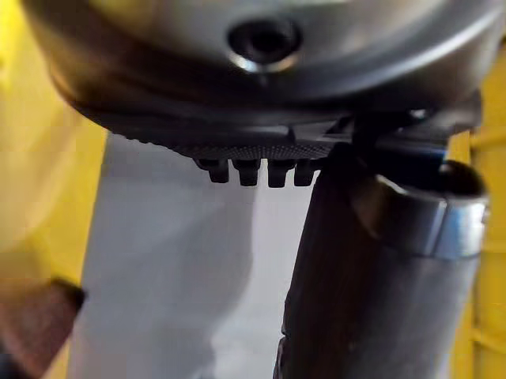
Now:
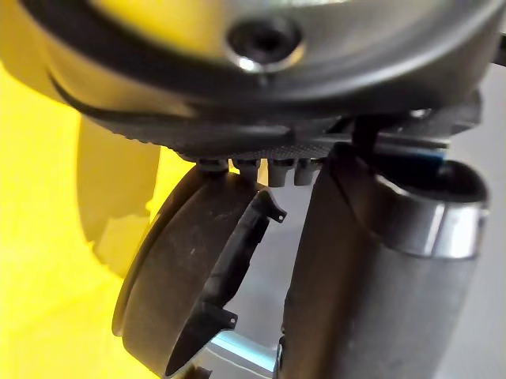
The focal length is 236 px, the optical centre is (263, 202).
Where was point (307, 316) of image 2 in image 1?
on the gripper
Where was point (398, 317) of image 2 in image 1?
moved
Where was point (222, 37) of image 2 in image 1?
moved
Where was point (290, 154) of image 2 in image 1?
on the gripper
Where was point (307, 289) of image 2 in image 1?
on the gripper
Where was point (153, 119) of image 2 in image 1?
on the gripper
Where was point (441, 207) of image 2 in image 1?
moved
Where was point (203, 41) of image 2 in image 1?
moved
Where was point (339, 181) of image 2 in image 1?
on the gripper
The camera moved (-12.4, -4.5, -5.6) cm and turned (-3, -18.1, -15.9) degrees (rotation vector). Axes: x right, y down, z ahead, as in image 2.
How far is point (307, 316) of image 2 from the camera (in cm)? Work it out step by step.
Match in image 1: it moves with the camera, so can't triangulate
Depth ≈ 6.9 cm
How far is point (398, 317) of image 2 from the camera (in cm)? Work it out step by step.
Match in image 1: it moved, so can't triangulate
Depth ≈ 5.0 cm
